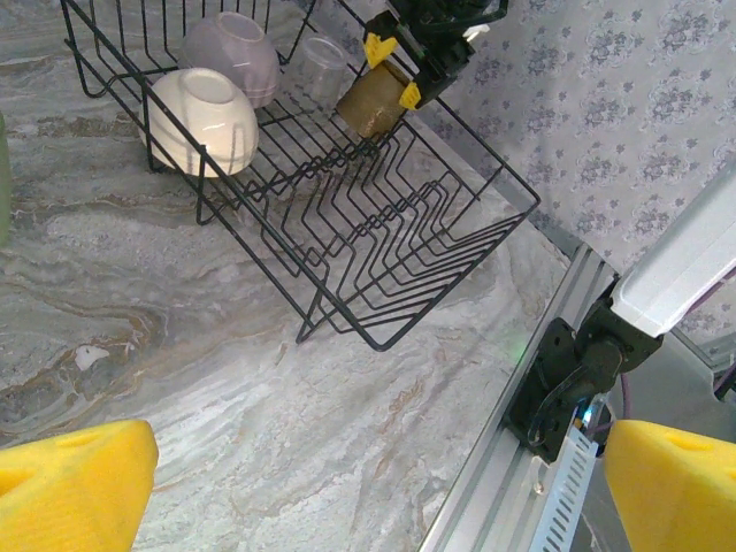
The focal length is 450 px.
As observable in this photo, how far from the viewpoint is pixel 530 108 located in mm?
705

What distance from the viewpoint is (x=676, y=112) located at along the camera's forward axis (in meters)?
0.605

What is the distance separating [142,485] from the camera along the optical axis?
90 mm

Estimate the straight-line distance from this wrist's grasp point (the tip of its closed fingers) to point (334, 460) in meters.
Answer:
0.310

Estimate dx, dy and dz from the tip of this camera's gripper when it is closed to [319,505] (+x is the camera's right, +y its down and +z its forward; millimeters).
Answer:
(-44, 145, 260)

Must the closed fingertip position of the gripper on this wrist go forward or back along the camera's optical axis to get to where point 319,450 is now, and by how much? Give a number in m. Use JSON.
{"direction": "forward", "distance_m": 0.284}

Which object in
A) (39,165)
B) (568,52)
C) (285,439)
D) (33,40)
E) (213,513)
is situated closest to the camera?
(213,513)

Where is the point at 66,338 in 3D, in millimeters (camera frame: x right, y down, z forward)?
(-231, 46, 335)

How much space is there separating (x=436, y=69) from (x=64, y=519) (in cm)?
46.6

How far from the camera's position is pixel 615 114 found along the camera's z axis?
646mm

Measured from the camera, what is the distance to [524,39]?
66.2cm

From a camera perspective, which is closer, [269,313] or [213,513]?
[213,513]

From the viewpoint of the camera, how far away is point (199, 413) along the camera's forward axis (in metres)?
0.350

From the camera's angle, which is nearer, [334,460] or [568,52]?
[334,460]

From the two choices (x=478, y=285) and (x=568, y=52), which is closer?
(x=478, y=285)

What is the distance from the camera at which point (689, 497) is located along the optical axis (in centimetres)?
7.0

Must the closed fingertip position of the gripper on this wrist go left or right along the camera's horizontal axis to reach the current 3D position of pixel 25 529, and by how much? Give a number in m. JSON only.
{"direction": "left", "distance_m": 0.049}

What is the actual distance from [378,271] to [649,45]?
1.546ft

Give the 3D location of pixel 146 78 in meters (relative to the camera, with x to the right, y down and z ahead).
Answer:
(-0.243, -0.212, 0.479)

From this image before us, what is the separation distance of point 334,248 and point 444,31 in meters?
0.243

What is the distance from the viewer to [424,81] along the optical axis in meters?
0.462

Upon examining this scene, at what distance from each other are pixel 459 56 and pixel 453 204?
0.753ft

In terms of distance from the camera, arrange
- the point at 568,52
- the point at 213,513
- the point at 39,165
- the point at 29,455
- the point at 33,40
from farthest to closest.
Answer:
1. the point at 568,52
2. the point at 33,40
3. the point at 39,165
4. the point at 213,513
5. the point at 29,455

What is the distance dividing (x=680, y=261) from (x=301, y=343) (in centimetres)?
33.7

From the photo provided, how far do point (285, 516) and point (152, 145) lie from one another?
344 mm

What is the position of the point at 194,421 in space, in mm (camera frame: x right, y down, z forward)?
(-137, 111, 345)

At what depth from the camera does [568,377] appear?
481 mm
